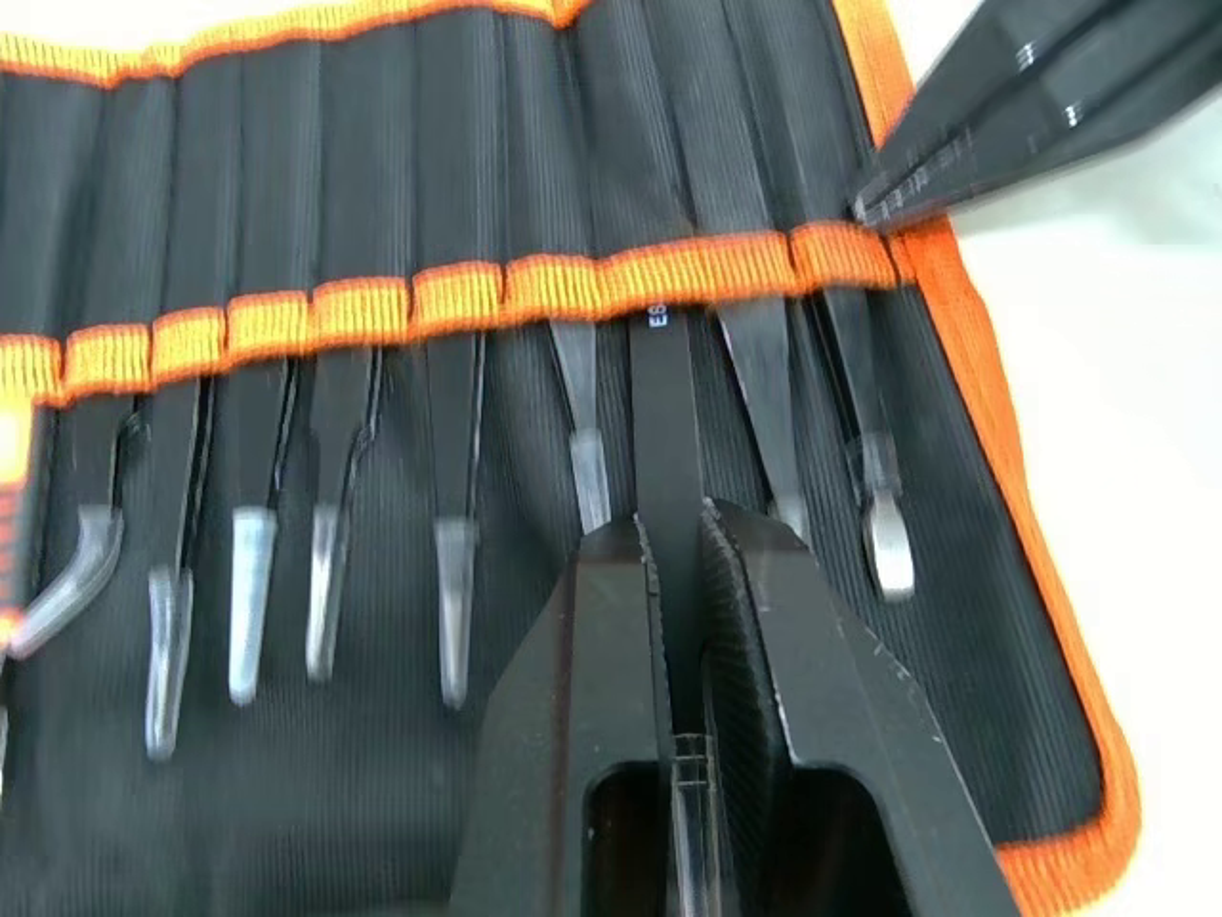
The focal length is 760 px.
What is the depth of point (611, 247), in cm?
13.0
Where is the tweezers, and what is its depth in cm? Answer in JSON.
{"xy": [1045, 85], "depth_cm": 11.3}
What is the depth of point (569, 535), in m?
0.12
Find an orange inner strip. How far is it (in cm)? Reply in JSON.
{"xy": [1058, 874], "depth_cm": 9.8}
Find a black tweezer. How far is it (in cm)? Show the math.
Pixel: (346, 377)
Endpoints: (317, 681), (350, 350)
Size in the image = √((350 - 317)² + (681 - 350)²) = 333 px
True size ≈ 5.4 cm
Depth = focal length × true size / size in the image = 760 × 5.4 / 333 = 12.3 cm
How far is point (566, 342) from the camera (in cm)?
12.4
